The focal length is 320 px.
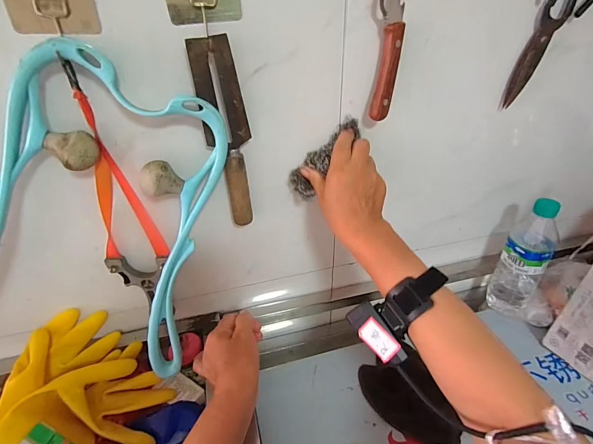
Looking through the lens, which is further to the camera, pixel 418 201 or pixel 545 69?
pixel 545 69

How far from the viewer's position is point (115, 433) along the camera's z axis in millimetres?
371

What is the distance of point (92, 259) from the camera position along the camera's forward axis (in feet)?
1.436

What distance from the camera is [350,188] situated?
35.9cm

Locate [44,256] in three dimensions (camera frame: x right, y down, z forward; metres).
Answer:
(-0.310, 0.042, 0.395)

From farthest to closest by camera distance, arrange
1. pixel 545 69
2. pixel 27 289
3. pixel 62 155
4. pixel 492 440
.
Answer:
pixel 545 69, pixel 27 289, pixel 62 155, pixel 492 440

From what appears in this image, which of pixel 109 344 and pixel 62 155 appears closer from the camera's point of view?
pixel 62 155

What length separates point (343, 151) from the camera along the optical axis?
370 mm

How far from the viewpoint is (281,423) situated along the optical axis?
1.431 ft

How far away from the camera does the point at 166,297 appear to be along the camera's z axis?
15.04 inches

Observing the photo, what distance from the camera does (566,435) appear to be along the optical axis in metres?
0.229

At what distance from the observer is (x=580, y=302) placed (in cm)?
46.6

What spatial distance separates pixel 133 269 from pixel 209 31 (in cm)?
29.1

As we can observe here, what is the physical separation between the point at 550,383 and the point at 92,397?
63.5cm

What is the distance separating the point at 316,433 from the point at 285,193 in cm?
32.1

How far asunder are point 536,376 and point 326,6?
1.913 ft

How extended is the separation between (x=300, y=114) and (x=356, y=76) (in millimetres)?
78

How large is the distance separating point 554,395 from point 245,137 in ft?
1.827

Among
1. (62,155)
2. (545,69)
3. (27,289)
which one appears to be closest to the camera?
(62,155)

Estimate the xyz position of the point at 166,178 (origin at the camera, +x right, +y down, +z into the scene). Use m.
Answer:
(-0.136, -0.045, 0.335)

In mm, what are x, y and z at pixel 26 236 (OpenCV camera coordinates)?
(-309, 17, 367)

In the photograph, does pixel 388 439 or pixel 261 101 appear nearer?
pixel 261 101

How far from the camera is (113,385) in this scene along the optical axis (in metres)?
0.415
